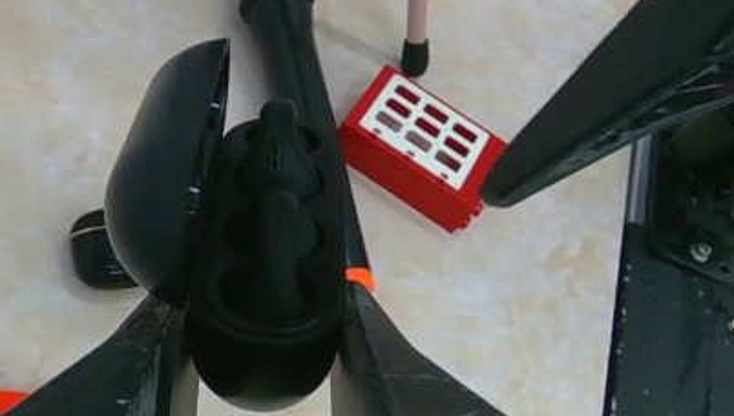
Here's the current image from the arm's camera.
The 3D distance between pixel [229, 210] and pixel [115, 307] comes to 0.305 m.
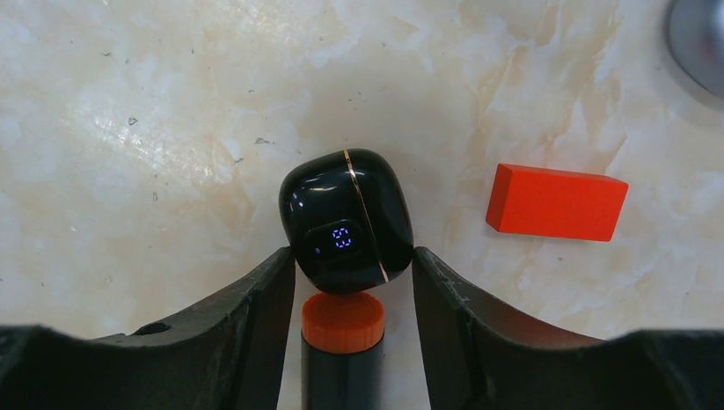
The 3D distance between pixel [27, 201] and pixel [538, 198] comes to 0.194 m.
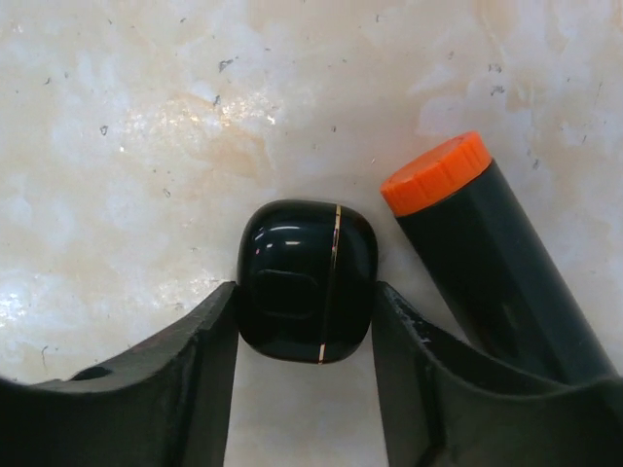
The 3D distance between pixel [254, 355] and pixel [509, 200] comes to 0.103 m.
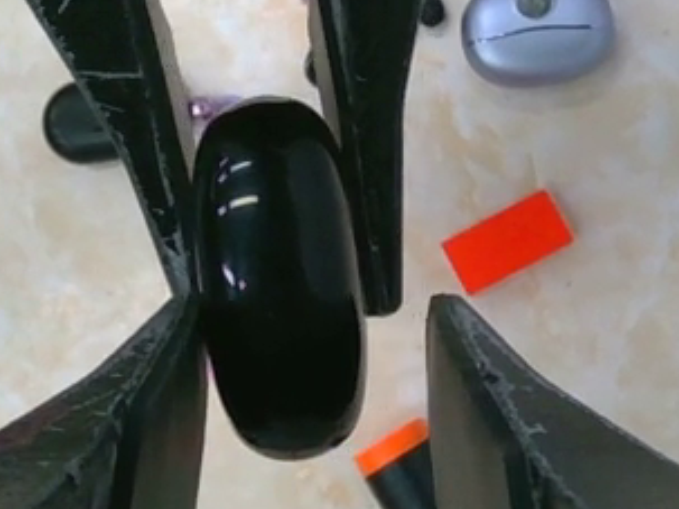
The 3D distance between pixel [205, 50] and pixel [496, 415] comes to 0.381 m.
